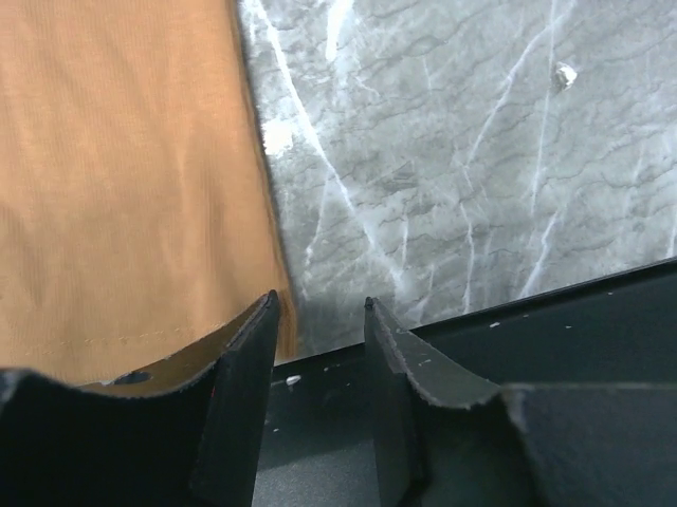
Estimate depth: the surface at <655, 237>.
approximately 0.147 meters
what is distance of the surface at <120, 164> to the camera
approximately 0.156 meters
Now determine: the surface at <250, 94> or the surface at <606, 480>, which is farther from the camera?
the surface at <250, 94>
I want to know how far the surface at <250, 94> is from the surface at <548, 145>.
approximately 0.108 meters
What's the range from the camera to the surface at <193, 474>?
approximately 0.068 meters
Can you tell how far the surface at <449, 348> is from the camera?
approximately 0.155 meters
